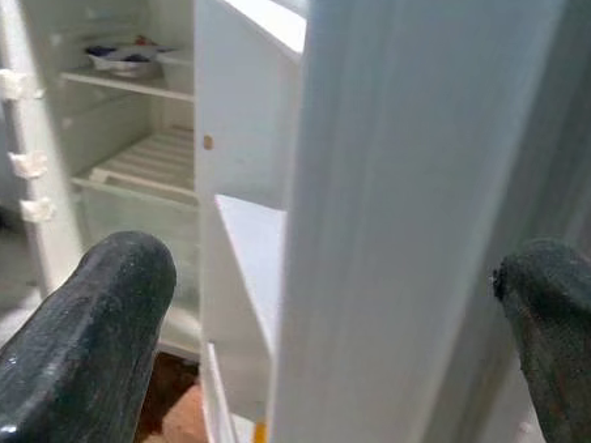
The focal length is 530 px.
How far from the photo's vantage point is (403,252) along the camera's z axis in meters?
0.19

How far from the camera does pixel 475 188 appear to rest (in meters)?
0.17

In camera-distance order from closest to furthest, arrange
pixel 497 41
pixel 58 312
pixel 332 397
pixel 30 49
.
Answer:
pixel 58 312 → pixel 497 41 → pixel 332 397 → pixel 30 49

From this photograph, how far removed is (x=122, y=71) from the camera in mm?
840

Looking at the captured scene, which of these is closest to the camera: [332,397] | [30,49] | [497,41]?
[497,41]

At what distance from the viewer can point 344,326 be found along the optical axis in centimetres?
20.8

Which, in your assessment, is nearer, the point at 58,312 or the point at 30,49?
the point at 58,312

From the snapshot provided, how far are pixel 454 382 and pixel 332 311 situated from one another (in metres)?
0.06

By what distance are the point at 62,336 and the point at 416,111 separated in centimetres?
12.6

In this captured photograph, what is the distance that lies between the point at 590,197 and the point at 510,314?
8.2 cm

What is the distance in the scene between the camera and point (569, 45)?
14.0 cm

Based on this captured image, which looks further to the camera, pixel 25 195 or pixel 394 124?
pixel 25 195

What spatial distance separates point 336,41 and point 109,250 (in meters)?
0.10

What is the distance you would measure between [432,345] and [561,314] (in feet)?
0.42

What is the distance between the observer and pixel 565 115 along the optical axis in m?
0.15

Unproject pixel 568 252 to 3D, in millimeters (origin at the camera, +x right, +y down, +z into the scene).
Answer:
(48, 6, 92)

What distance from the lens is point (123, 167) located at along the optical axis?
34.16 inches

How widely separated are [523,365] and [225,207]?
43.8 cm

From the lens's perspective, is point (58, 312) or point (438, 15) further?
point (438, 15)

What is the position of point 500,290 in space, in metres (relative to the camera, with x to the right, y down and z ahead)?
(0.041, 0.014, 0.104)

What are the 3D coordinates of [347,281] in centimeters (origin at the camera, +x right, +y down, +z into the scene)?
(1.9, 2.3, 19.7)

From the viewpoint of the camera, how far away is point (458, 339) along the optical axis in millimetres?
198

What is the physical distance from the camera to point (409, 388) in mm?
217
